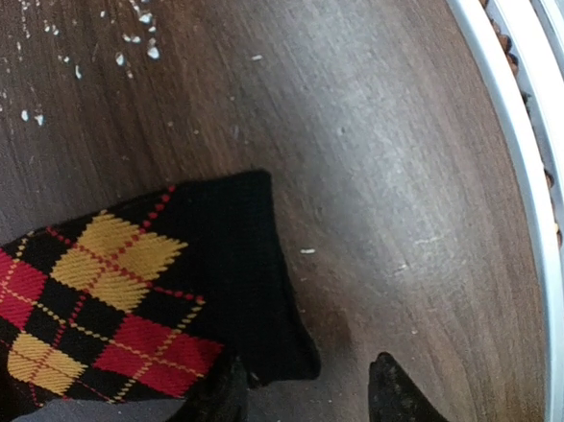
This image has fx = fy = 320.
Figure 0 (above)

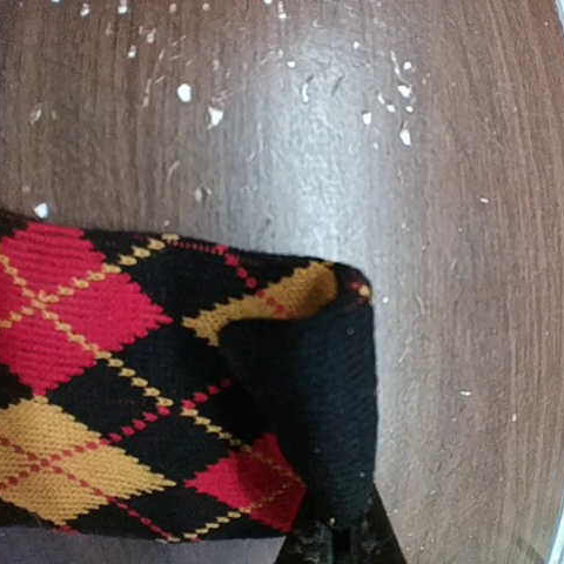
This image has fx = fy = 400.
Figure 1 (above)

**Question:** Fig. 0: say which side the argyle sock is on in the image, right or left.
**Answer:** left

